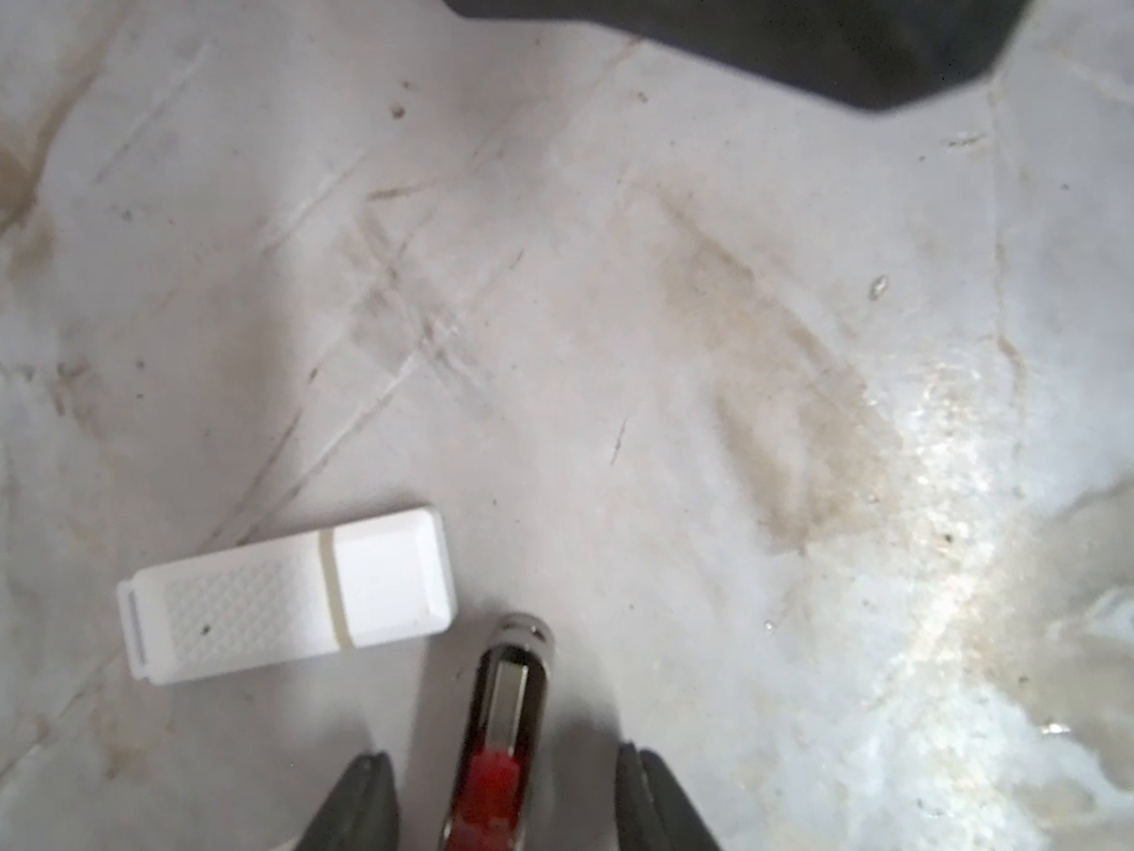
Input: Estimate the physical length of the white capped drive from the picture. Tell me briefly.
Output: It measures roughly 5.4 centimeters.
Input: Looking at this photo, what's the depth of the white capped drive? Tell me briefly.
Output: Depth: 9.7 centimeters.
